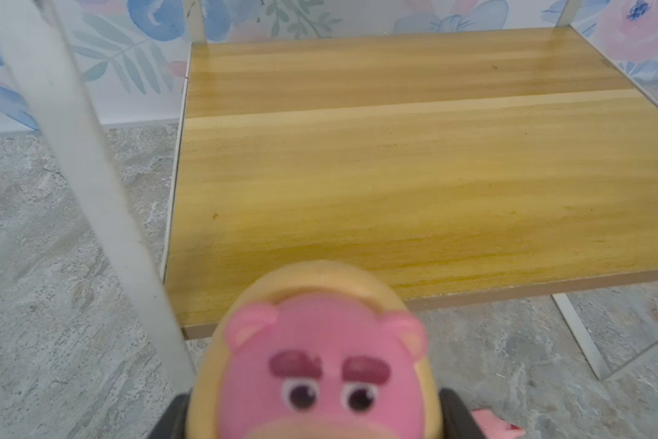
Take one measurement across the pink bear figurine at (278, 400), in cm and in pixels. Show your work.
Physical span: about 4.7 cm
Endpoints: (191, 400), (438, 400)
Span in pixels = 438 - 191 = 247 px
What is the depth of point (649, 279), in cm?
18.7
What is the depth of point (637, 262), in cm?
18.3
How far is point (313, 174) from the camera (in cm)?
21.0
